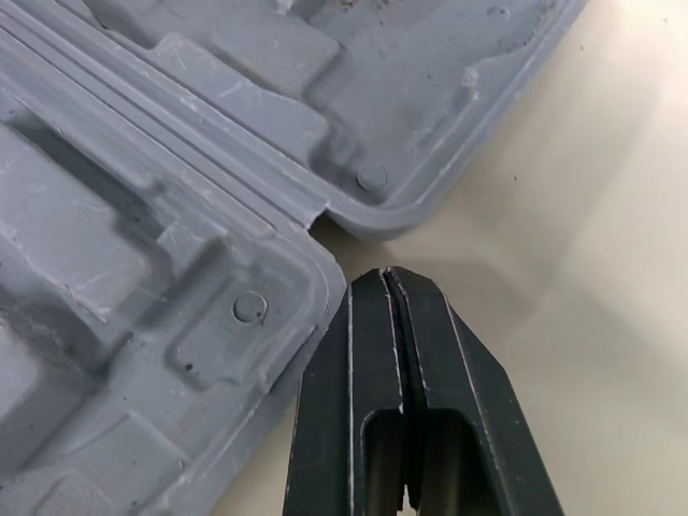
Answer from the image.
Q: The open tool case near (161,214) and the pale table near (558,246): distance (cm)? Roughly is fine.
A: Close to 10 centimetres.
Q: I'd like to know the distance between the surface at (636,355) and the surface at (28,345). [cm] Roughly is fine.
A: That's roughly 13 centimetres.
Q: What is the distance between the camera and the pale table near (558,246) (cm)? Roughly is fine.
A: It's 11 centimetres away.
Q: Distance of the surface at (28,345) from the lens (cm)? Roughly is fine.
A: The camera is 9 centimetres from the surface at (28,345).
